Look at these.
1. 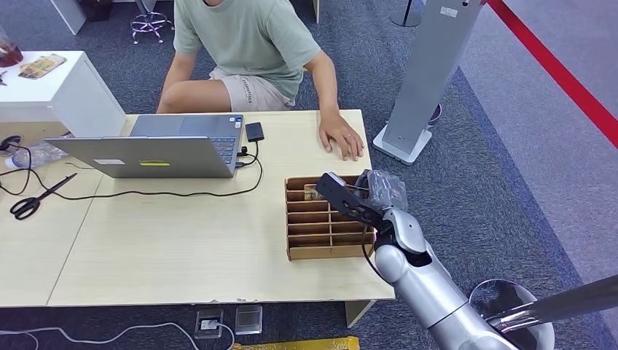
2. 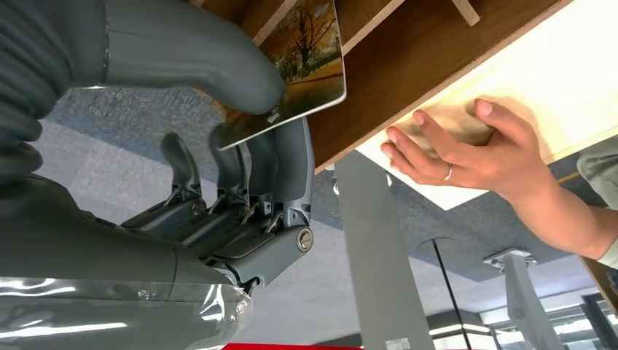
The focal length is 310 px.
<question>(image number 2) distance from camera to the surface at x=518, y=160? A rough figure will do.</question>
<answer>29 centimeters.</answer>
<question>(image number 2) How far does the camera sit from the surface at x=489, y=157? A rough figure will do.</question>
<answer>29 centimeters.</answer>
